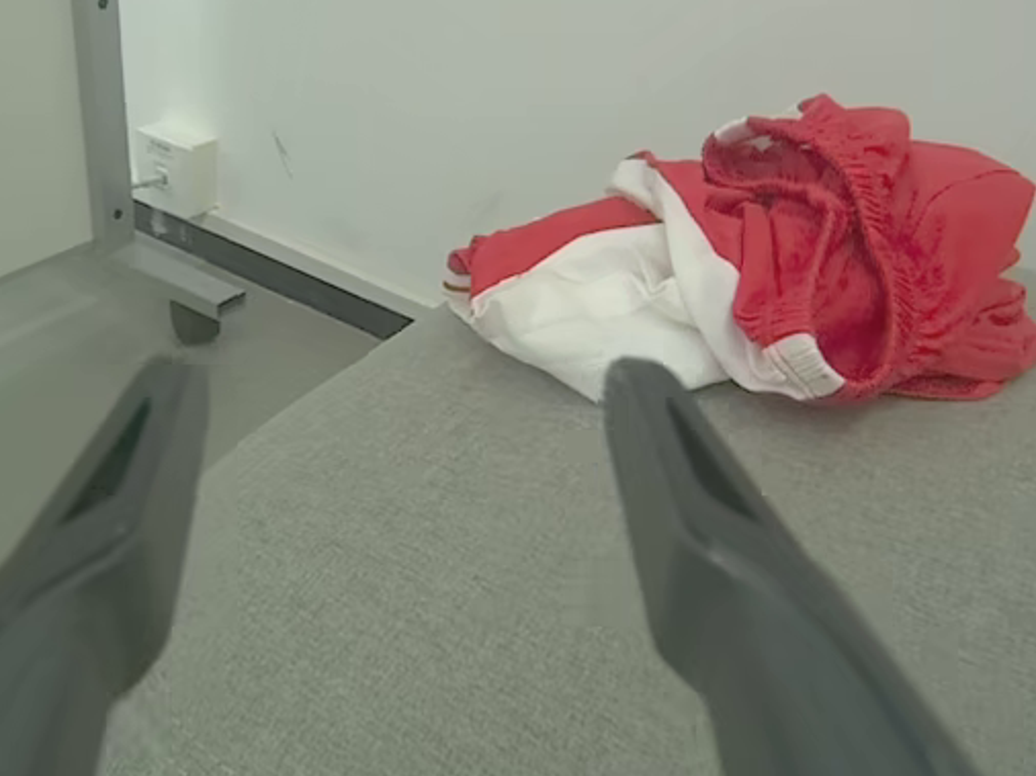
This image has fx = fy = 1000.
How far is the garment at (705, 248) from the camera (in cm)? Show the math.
Real size ≈ 21.9 cm
Endpoints: (463, 248), (1014, 248)
Apparent size = 1014 - 463 = 551 px
Depth = focal length * real size / apparent size = 1000 * 21.9 / 551 = 39.7 cm
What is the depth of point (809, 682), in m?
0.070
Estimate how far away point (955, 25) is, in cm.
66.9
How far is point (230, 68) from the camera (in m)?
1.065
